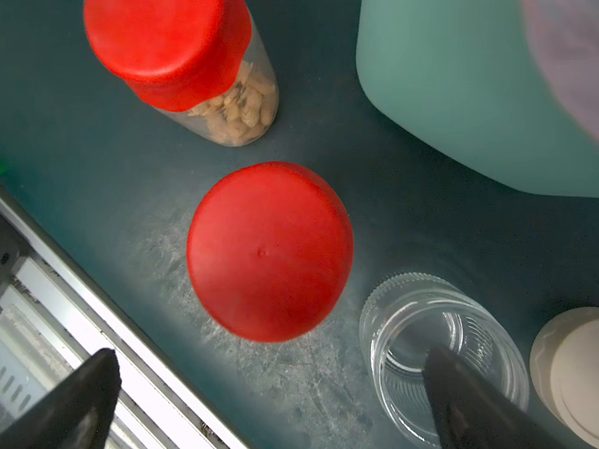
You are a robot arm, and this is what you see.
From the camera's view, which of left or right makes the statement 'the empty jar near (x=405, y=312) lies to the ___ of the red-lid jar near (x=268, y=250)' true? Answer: right
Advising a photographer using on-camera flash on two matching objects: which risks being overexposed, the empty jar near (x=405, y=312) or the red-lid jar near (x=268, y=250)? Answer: the red-lid jar
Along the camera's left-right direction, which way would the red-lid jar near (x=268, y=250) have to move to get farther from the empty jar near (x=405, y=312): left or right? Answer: left
